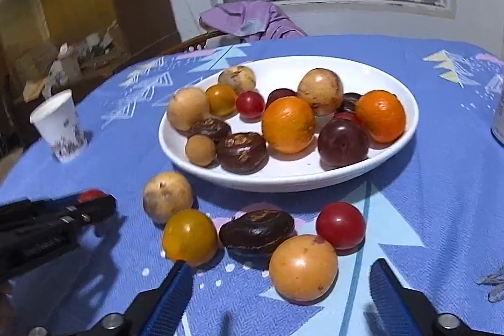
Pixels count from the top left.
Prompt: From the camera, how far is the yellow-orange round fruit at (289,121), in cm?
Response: It's roughly 22 cm from the lens.

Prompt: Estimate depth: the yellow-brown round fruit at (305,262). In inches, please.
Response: 6 in or so.

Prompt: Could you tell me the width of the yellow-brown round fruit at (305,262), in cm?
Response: 4 cm or so.

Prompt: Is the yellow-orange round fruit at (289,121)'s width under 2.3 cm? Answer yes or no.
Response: no

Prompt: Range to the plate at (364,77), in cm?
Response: It's 32 cm away.

